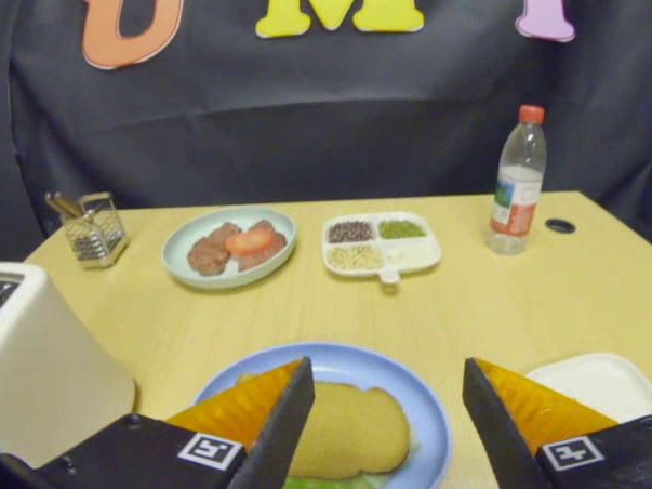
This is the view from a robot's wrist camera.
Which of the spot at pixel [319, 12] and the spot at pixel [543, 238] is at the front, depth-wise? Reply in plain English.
Looking at the spot at pixel [319, 12] and the spot at pixel [543, 238], what sits nearer the lens is the spot at pixel [543, 238].
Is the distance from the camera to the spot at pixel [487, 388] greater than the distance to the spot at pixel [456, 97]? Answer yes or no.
No
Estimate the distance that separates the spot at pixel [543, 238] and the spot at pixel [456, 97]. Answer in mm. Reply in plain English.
The actual distance between the spot at pixel [543, 238] and the spot at pixel [456, 97] is close to 411 millimetres.
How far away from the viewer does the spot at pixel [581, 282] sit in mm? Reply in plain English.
Along the camera's viewing axis, the spot at pixel [581, 282] is 363 millimetres out.
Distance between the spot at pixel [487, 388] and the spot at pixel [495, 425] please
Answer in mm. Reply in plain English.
Straight-line distance, the spot at pixel [487, 388] to the spot at pixel [495, 425]: 20 millimetres.
